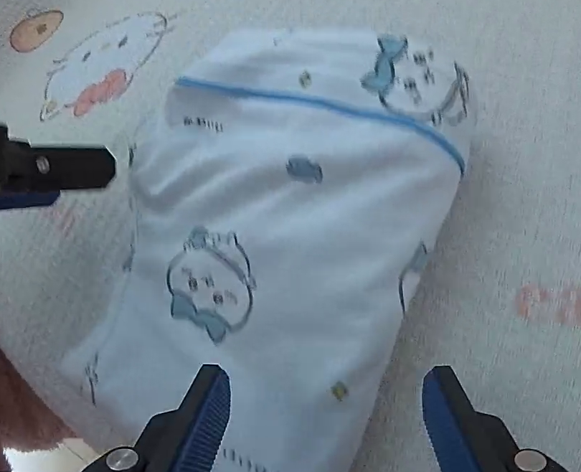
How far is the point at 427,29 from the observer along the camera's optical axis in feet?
0.747

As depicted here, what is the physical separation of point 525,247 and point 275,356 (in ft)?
0.358

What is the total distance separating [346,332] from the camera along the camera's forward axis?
0.138 metres

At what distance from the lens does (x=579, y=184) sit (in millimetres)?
164

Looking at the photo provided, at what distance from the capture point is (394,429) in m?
0.153

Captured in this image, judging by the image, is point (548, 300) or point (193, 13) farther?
point (193, 13)

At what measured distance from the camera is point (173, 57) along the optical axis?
0.944 feet

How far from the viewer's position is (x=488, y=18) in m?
0.218

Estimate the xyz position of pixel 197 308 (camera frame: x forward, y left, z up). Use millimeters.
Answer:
(163, 35, -27)

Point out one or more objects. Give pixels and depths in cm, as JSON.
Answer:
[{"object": "garment", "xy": [295, 224], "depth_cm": 15.2}]

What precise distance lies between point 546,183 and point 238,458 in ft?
0.556

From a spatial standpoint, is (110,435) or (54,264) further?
(54,264)

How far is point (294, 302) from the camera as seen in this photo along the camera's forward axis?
14.7 centimetres

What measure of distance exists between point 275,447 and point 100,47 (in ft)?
1.122

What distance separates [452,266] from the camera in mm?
171

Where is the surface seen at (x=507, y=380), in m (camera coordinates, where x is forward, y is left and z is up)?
(0.145, -0.081, -0.054)

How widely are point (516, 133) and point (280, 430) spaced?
0.165 m

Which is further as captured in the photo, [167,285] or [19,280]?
[19,280]
